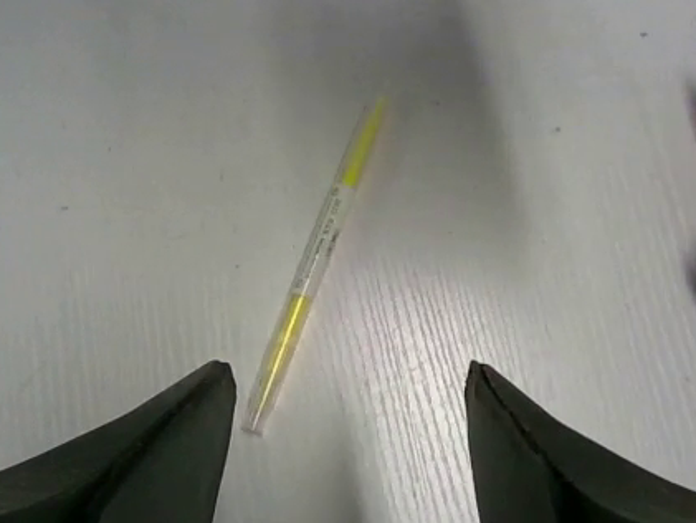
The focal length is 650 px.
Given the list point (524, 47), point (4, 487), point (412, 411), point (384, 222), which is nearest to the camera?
point (4, 487)

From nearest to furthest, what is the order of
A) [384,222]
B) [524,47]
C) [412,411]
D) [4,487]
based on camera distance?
1. [4,487]
2. [412,411]
3. [384,222]
4. [524,47]

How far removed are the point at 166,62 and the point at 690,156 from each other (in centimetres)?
23.0

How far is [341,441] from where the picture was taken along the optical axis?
0.239 metres

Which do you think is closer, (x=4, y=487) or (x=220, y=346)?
(x=4, y=487)

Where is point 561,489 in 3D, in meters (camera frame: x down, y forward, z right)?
(0.029, 0.079, 0.027)

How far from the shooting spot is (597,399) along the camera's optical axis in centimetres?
24.8

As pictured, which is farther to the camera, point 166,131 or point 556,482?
point 166,131

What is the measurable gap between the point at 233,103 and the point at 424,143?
0.081m

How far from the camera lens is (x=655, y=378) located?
0.251 meters

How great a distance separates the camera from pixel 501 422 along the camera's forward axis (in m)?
0.112

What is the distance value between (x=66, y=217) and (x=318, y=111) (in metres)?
0.110

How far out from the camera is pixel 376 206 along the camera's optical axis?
0.267 meters

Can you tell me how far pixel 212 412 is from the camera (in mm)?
133

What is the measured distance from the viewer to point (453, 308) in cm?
25.6

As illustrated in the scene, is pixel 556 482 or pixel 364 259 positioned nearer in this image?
pixel 556 482

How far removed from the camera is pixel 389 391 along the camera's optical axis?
0.245 metres

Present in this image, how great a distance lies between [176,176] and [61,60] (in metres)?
0.071

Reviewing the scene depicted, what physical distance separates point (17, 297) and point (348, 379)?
0.425 ft

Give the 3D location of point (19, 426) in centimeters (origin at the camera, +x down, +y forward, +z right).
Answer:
(6.0, 23.6, -12.0)

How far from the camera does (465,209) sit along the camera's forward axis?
0.880 feet

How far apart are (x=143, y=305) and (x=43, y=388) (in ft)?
0.152

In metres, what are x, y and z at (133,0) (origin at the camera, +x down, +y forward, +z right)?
(-0.112, 0.290, -0.092)
